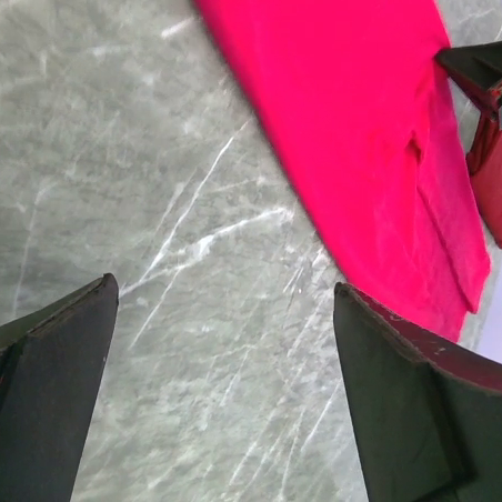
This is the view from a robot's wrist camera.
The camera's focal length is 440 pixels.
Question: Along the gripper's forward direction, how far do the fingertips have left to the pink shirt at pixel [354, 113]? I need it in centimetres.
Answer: ~23.8 centimetres.

